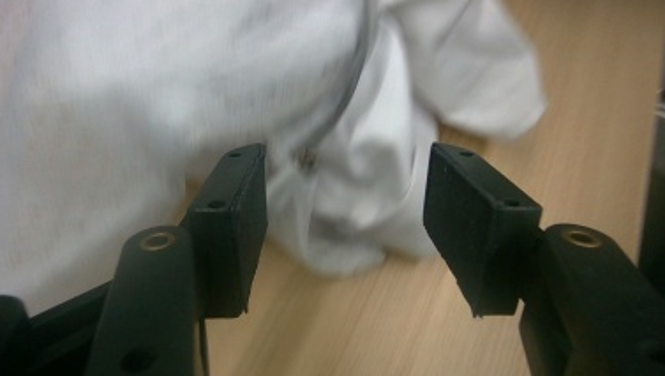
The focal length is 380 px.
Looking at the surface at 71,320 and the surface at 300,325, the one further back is the surface at 300,325.
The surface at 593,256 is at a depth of 7 centimetres.
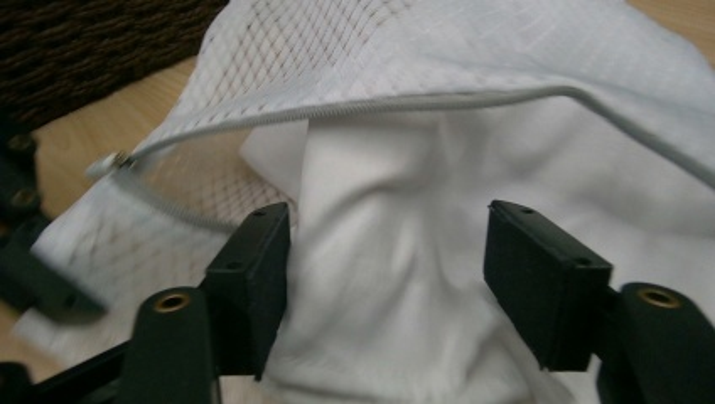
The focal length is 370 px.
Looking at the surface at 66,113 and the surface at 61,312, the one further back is the surface at 66,113.
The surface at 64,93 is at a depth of 24 centimetres.
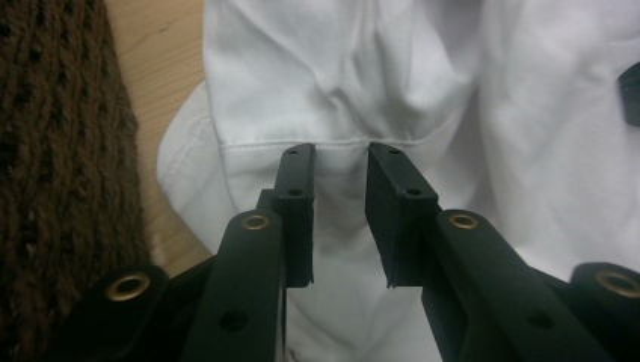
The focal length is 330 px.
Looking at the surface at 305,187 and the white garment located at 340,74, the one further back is the white garment located at 340,74.
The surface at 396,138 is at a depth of 12 centimetres.
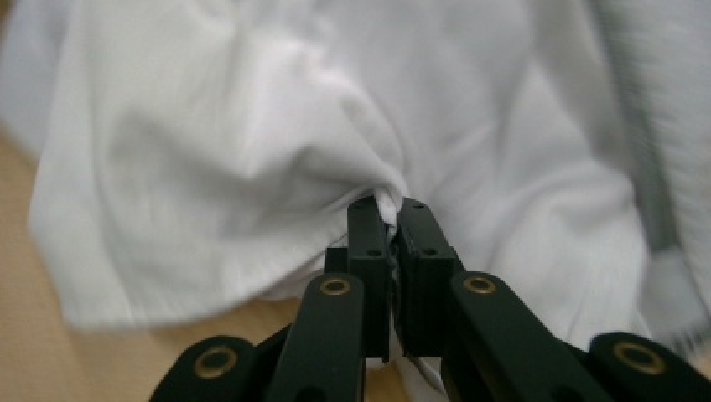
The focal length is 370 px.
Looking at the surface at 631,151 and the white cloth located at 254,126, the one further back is the surface at 631,151.
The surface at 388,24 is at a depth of 15 centimetres.
